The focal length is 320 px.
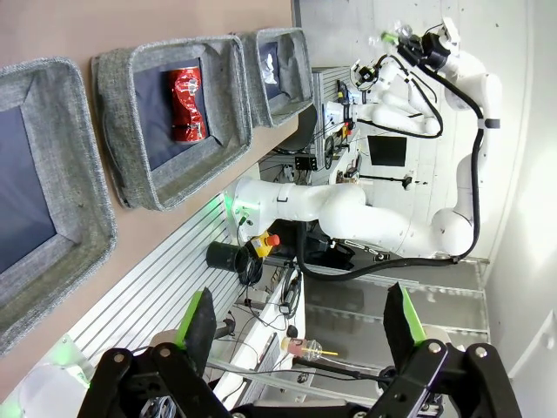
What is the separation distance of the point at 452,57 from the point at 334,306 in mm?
3114

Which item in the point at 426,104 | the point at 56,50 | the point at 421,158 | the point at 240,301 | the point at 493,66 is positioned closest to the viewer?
the point at 56,50

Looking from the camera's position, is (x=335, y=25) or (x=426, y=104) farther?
(x=335, y=25)

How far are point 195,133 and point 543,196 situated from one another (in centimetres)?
311.7

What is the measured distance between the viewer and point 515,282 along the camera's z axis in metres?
2.60

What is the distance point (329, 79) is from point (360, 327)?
2436mm

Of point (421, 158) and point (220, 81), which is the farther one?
point (421, 158)

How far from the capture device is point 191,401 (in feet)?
0.24

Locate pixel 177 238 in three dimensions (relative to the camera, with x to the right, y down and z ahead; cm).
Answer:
(-26.4, 6.0, 76.4)

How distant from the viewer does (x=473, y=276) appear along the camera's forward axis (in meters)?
3.51

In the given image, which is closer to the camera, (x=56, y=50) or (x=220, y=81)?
(x=56, y=50)

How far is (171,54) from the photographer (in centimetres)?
44.0

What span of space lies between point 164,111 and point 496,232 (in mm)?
4104

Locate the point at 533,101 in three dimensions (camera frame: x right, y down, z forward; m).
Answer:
(2.622, -1.173, 2.377)

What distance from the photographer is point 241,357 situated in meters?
0.94

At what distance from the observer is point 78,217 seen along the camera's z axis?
13.05 inches

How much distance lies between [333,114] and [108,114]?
173.1 centimetres

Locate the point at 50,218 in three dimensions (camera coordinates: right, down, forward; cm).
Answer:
(-27.5, 0.5, 30.4)

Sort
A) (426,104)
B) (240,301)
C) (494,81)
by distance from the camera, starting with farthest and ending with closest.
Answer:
(426,104) → (240,301) → (494,81)

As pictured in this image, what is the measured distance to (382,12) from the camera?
2714 mm

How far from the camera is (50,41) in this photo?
25.5 centimetres

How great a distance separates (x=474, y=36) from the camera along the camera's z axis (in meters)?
2.42

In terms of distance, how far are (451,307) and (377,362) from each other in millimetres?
1171
